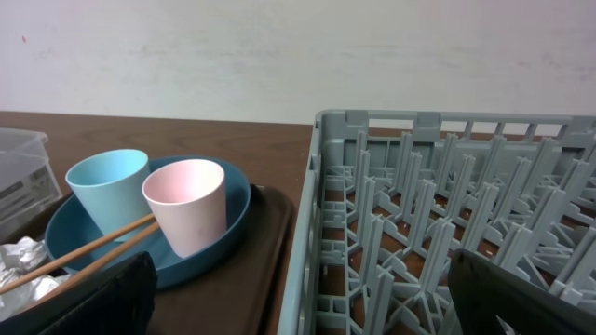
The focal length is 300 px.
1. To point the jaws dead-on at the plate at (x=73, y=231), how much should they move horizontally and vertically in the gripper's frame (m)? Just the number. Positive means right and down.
-0.232, 0.119
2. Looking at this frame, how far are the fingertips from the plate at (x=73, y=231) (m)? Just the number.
0.317
